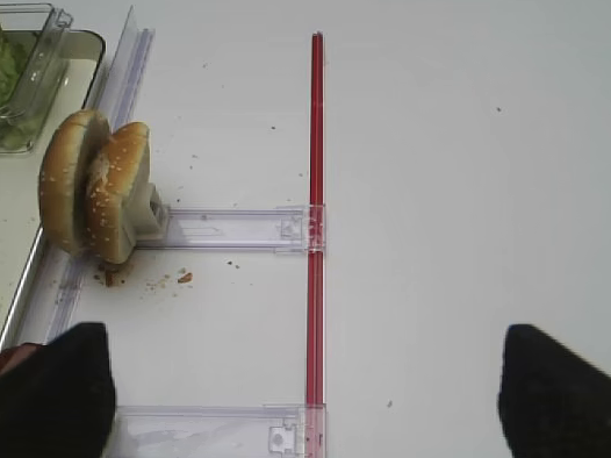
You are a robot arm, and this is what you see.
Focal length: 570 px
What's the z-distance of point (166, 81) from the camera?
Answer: The camera is 50.3 centimeters from point (166, 81).
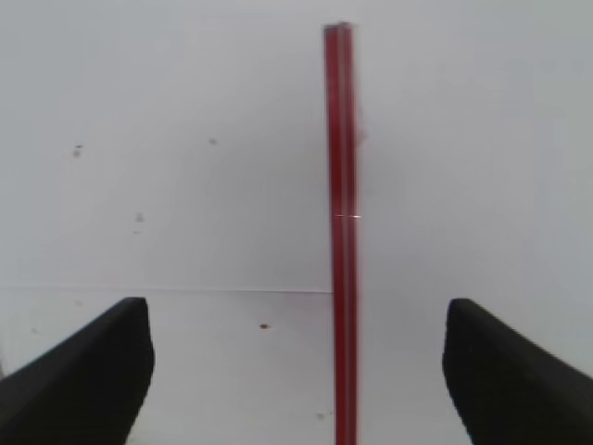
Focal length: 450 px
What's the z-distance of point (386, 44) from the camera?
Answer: The camera is 16.8 centimeters from point (386, 44).
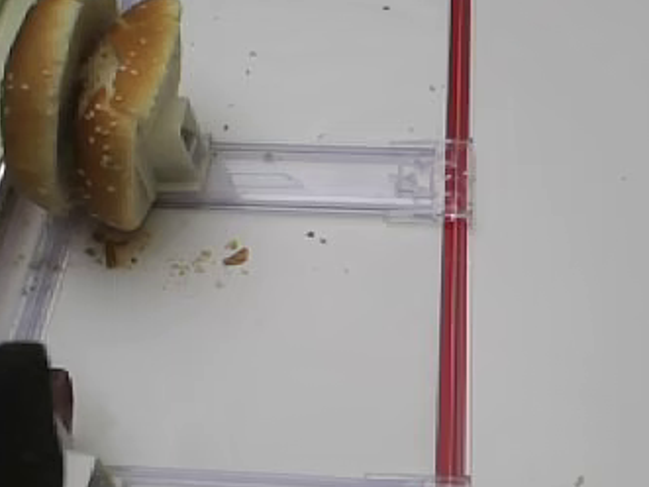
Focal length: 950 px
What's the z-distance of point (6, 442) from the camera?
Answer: The camera is 10.9 centimeters from point (6, 442).
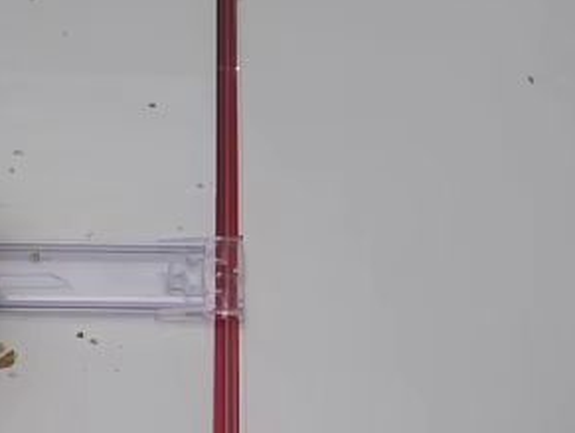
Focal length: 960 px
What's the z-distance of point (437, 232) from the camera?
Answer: The camera is 43.3 centimeters from point (437, 232).
